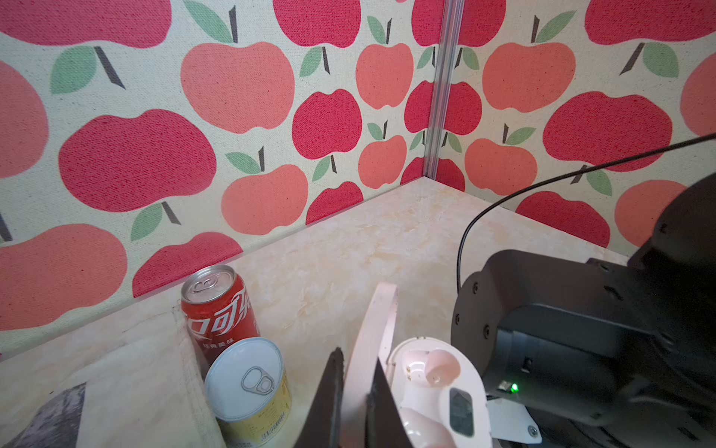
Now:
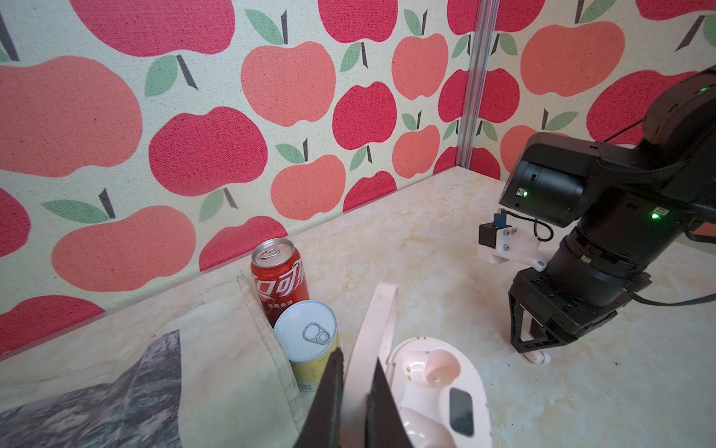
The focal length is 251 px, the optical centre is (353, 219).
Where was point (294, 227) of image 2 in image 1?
[250, 243]
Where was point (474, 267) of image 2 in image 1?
[439, 286]
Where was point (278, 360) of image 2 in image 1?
[203, 425]
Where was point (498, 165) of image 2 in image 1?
[462, 176]
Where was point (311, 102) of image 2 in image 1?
[267, 108]
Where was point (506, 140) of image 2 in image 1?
[470, 152]
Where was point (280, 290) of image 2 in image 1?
[216, 329]
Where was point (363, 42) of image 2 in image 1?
[324, 46]
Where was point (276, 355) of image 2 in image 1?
[201, 418]
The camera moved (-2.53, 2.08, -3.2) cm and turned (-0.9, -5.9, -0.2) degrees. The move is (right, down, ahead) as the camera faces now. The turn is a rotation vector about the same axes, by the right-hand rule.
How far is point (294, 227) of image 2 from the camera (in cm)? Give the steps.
In image 1: (250, 243)
Lens distortion: small
Without the rotation = (250, 243) rotated by (0.9, 5.9, 0.2) degrees = (279, 238)
Disparity in x = 279 - 294 = -15 px
Pixels from centre = 279 - 353 = -74 px
Depth = (focal length * move right - pixels from centre * move ahead) / disparity = (251 * (-2.53) - (-74) * (-3.2)) / (-15) = (-635.03 - 236.8) / (-15) = -871.83 / (-15) = 58.1 cm
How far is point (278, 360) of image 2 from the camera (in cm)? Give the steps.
In image 1: (203, 425)
Lens distortion: small, but non-square pixels can throw off triangulation
Depth by eye ≈ 24.5 cm
